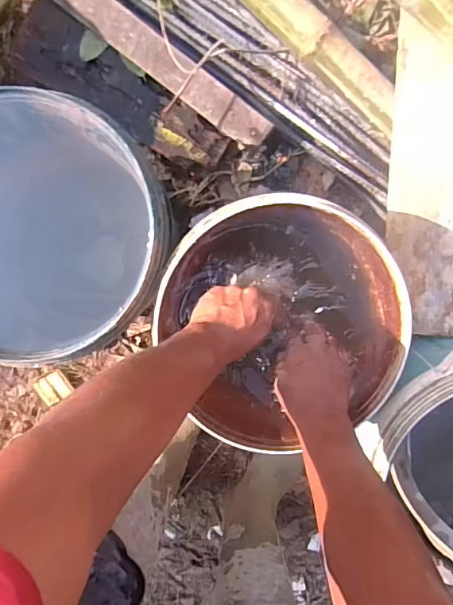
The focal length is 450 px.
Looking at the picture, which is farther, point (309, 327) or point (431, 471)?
point (431, 471)

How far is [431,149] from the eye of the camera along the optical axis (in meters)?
0.645

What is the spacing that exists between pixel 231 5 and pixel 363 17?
0.758 ft

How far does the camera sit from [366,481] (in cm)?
39.9

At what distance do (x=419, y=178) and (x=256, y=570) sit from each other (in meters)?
0.635

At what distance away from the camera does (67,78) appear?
77.4cm

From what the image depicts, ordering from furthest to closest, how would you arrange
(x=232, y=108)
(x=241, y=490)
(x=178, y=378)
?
(x=241, y=490), (x=232, y=108), (x=178, y=378)

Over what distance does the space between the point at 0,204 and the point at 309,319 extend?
1.538 feet

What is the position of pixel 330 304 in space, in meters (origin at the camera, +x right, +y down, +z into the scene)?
(0.129, 0.002, 0.547)

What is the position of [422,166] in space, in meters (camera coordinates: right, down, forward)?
(0.292, -0.202, 0.644)

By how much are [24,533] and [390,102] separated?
68.4 cm

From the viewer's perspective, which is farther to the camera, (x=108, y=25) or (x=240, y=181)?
(x=240, y=181)

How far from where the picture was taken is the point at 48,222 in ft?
2.397

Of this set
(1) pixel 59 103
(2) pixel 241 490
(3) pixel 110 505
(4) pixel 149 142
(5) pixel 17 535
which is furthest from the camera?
(2) pixel 241 490

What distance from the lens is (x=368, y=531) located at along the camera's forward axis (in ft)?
1.185

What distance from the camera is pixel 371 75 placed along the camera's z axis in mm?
664

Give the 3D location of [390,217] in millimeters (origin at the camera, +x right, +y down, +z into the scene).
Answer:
(251, -130, 666)

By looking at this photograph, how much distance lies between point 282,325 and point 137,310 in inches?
6.87

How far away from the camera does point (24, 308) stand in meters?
0.730

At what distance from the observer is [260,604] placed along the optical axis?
2.044ft

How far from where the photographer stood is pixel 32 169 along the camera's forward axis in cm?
67.7

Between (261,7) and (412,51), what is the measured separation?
0.236 meters

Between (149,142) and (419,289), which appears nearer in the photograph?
(419,289)
